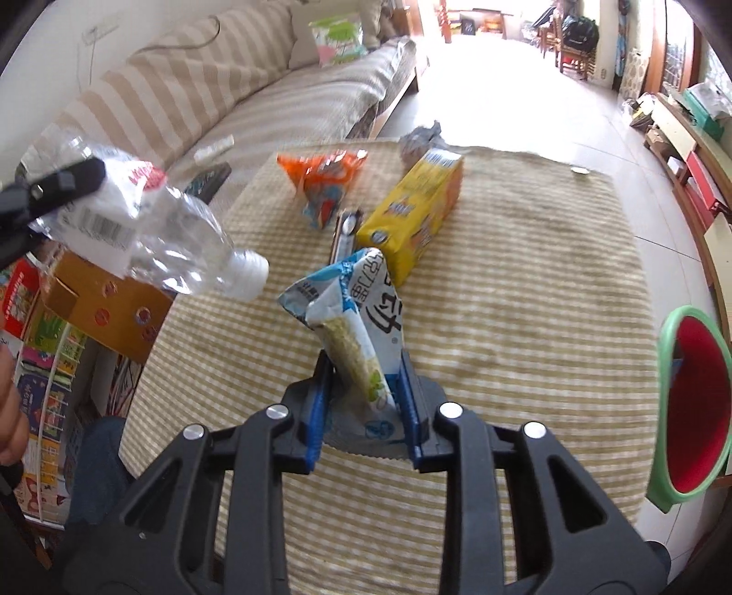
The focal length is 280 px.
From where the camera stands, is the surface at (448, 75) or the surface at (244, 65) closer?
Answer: the surface at (244, 65)
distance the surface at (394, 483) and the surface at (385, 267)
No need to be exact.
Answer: 0.15 m
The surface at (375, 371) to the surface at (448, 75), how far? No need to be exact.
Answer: 2.27 m
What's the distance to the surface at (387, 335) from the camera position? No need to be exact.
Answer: 0.11 m
